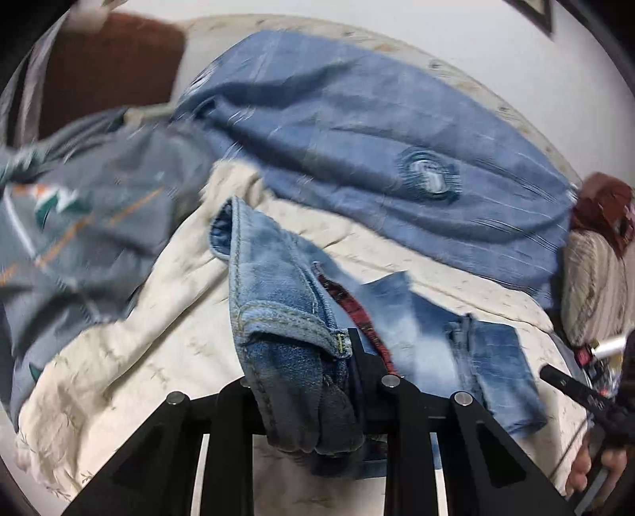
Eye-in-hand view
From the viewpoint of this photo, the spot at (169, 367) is 0.167 m away.
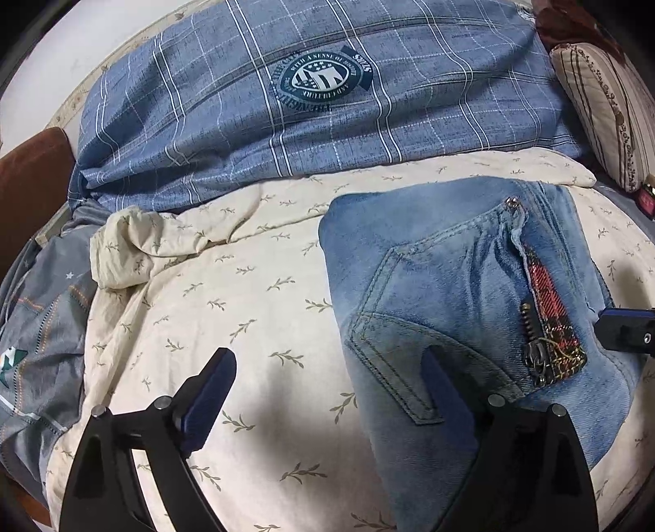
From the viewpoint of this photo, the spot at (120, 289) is 0.247 m away.
